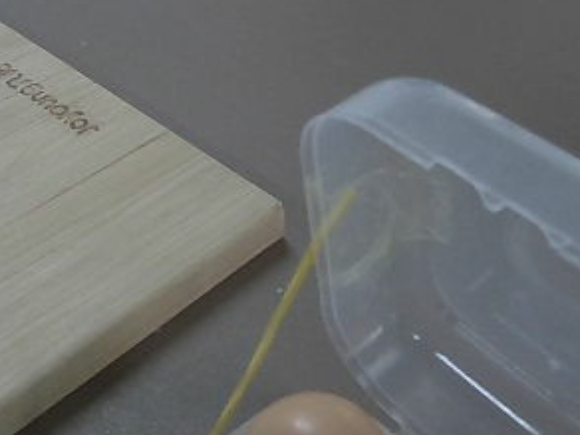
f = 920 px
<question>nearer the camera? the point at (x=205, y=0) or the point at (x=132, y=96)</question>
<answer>the point at (x=132, y=96)</answer>
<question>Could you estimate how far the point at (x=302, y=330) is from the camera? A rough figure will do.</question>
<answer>315 mm</answer>
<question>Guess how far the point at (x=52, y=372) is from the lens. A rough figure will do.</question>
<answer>286 mm</answer>
